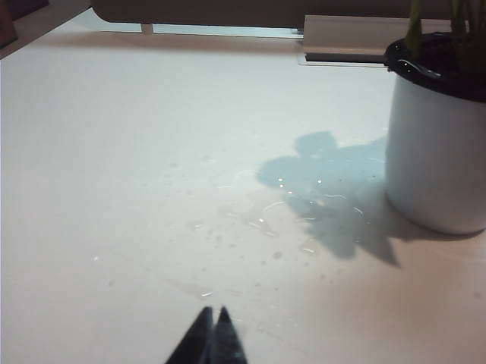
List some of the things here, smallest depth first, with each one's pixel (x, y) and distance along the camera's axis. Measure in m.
1. green plant: [468, 20]; 0.218 m
2. white plant pot: [436, 169]; 0.241 m

